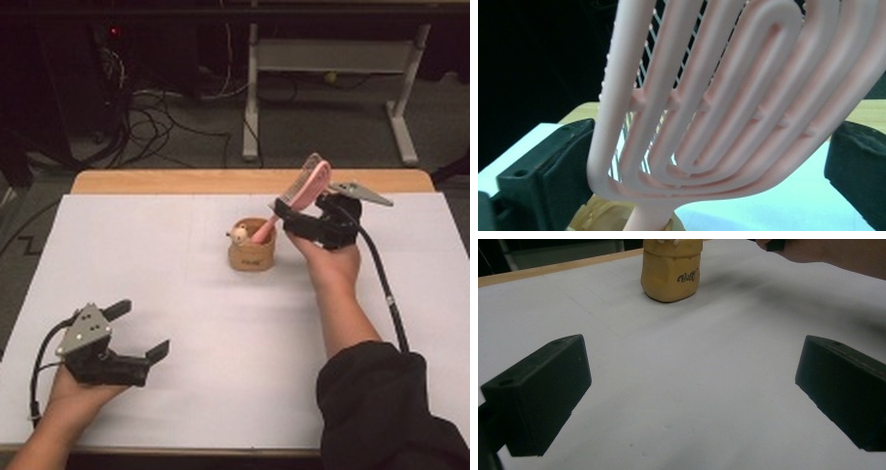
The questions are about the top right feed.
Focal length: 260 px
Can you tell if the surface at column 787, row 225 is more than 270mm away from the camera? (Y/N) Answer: N
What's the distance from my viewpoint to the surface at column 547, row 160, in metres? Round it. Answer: 0.07m
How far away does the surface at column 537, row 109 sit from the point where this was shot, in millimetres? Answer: 1130mm
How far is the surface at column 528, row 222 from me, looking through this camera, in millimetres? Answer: 63mm
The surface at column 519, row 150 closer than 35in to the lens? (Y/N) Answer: Y
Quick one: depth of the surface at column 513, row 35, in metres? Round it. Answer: 1.04m
